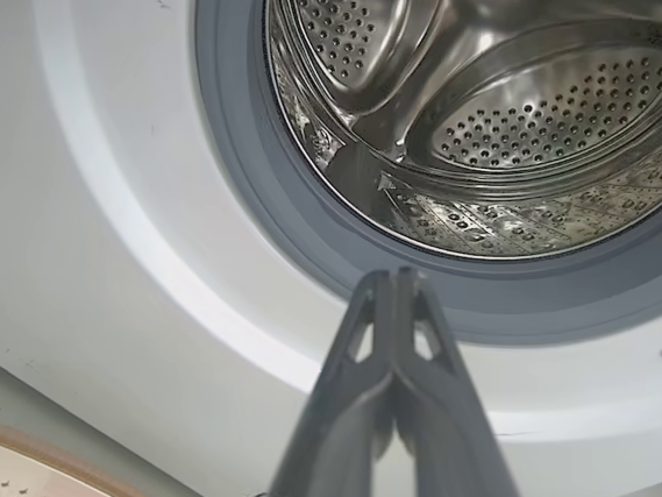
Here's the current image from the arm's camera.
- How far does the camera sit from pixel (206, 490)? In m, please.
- 0.560 m
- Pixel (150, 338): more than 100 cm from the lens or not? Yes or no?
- No
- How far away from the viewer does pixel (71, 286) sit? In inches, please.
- 17.1 in
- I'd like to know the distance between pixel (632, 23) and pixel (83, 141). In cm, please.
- 56.9 cm
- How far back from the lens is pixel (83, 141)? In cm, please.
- 36.5 cm
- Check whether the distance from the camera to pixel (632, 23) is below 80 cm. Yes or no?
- Yes
